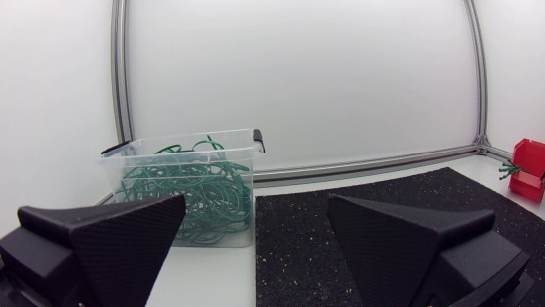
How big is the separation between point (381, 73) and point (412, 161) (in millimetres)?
304

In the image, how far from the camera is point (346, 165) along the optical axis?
63.2 centimetres

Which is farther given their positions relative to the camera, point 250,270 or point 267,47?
point 267,47

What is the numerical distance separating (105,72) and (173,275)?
0.541 meters

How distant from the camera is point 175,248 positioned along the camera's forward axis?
348mm

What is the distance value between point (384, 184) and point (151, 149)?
56.3 cm

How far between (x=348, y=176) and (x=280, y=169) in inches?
7.80

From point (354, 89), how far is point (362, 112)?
73 millimetres

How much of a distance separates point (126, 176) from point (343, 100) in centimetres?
57.3

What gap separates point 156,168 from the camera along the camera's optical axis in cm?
29.7

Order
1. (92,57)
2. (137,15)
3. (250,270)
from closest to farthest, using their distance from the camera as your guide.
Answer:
1. (250,270)
2. (92,57)
3. (137,15)

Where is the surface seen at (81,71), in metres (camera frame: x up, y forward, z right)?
(0.191, 0.366, -0.451)

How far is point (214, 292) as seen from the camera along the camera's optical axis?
254mm

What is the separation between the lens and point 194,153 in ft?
0.949

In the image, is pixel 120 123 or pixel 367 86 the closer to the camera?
pixel 120 123

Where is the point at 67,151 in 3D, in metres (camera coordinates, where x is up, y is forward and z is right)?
(-0.002, 0.334, -0.435)

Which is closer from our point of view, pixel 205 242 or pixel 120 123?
pixel 205 242

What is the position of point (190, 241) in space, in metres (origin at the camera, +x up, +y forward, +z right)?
(-0.153, 0.348, -0.137)

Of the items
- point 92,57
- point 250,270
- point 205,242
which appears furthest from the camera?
point 92,57

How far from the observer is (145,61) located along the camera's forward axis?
544 millimetres

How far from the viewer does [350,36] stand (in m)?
0.575

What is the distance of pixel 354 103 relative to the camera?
0.624 meters

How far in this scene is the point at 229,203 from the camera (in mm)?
329
